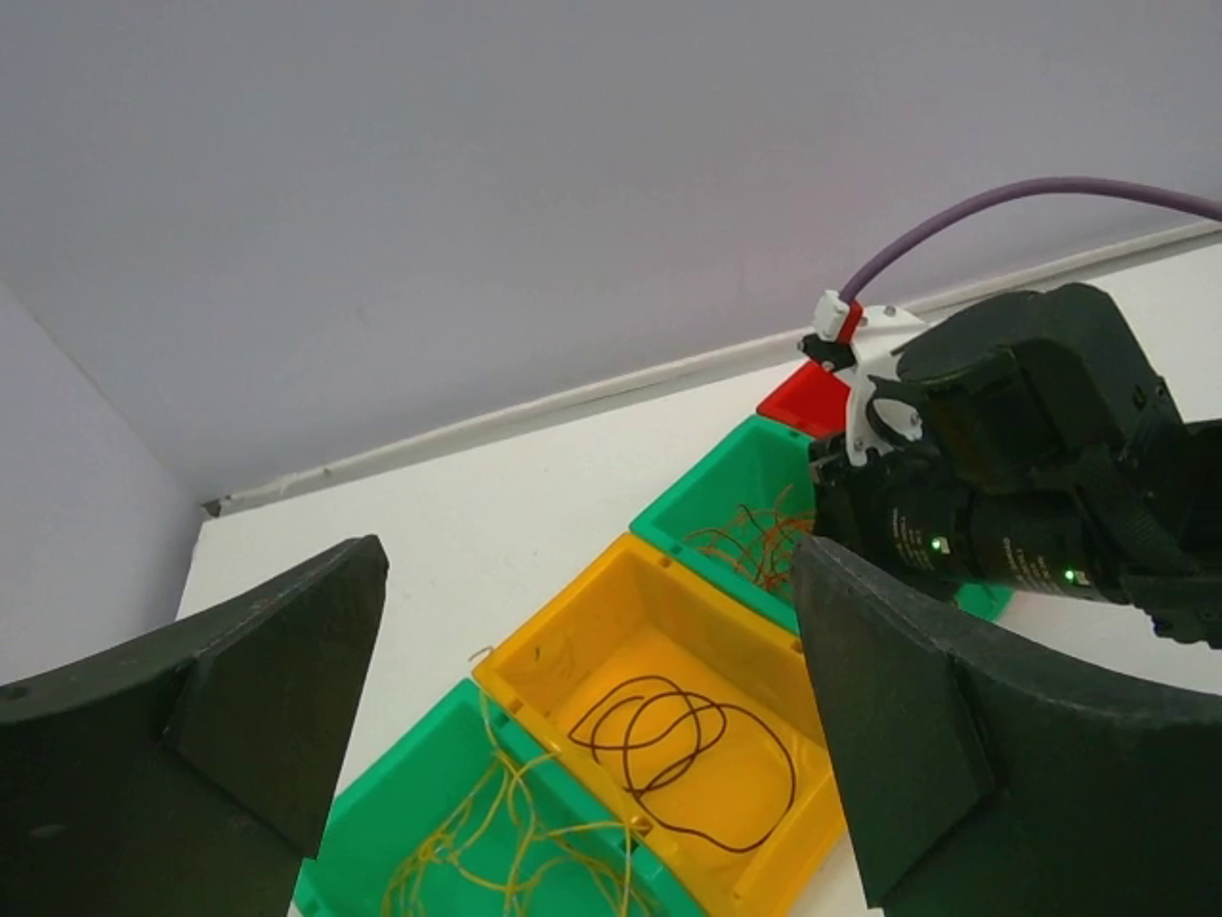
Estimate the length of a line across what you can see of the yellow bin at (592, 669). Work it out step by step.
Real size: about 18.0 cm
Opposite edges: (565, 590), (828, 851)
Size in pixels = sqrt((828 - 565)^2 + (851 - 590)^2) = 371 px
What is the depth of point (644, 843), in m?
0.31
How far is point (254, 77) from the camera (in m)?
0.45
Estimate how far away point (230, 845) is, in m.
0.09
